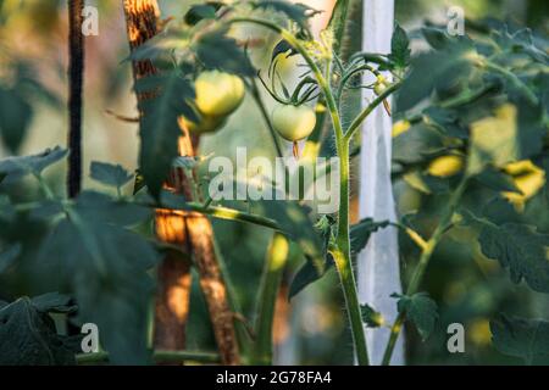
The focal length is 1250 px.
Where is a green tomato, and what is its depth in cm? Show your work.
Position in the image: (218, 93)
Endpoints: (197, 93), (243, 93)
Size in the image = 243 - 197 = 46 px
True size ≈ 4.2 cm
Distance = focal length * true size / size in the image = 1250 * 4.2 / 46 = 114.1 cm
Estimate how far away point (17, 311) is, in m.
1.018
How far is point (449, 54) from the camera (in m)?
0.941
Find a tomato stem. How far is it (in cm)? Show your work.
Position in the image: (423, 265)
Endpoints: (382, 365), (465, 174)
Size in the image = sqrt((465 - 382)^2 + (365 - 174)^2) = 208 px
True size ≈ 19.7 cm
Distance = focal length * true size / size in the image = 1250 * 19.7 / 208 = 118.4 cm
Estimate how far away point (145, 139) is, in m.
0.882
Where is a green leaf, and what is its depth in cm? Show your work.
Position in the image: (104, 273)
Endpoints: (76, 201), (139, 363)
Size in the image = sqrt((139 - 76)^2 + (363 - 201)^2) = 174 px
True size ≈ 11.9 cm
Distance = focal length * true size / size in the image = 1250 * 11.9 / 174 = 85.5 cm
